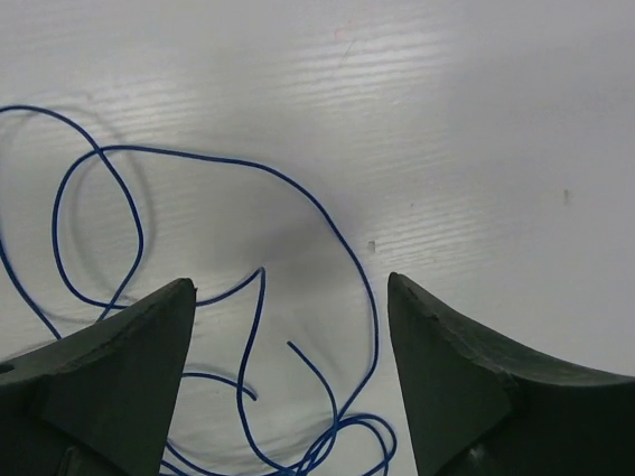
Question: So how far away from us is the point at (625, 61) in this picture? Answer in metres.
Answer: 0.196

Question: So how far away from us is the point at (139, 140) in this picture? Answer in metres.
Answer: 0.187

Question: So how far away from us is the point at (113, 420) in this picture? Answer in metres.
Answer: 0.085

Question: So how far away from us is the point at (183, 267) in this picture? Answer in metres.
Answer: 0.202

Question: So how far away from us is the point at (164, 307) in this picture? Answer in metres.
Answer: 0.113

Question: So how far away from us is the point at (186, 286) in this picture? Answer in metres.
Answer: 0.136

